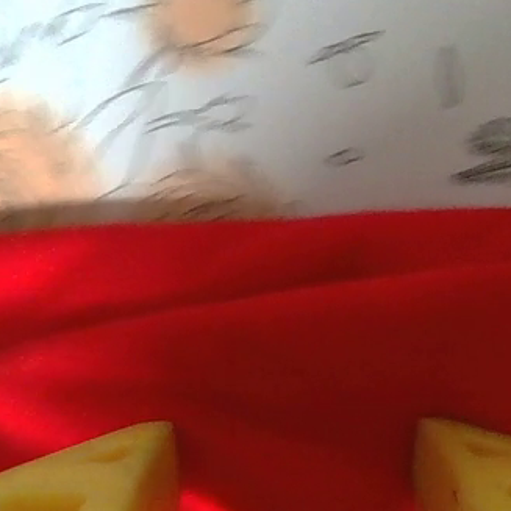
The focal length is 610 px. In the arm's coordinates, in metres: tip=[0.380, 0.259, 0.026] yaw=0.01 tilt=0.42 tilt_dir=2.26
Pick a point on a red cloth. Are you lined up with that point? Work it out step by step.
Red cloth: pixel (294, 344)
Going straight down, the gripper lands at: (298, 447)
Offset right in the picture: about 0.000 m
Offset up in the picture: about 0.017 m
Picture right, in the arm's axes = (cos(yaw), sin(yaw)) = (cos(0.01), sin(0.01)) = (1.000, 0.010)
Picture up, in the arm's axes = (-sin(yaw), cos(yaw)) = (-0.010, 1.000)
Move = offset right * picture right + offset up * picture up = 0.000 * (1.000, 0.010) + 0.017 * (-0.010, 1.000) = (0.000, 0.017) m
New position = tip + move = (0.380, 0.259) + (0.000, 0.017) = (0.380, 0.276) m
Length of the move = sqrt(0.000^2 + 0.017^2) = 0.017 m
Lined up (within 0.02 m)? 0.017 < 0.02, so yes
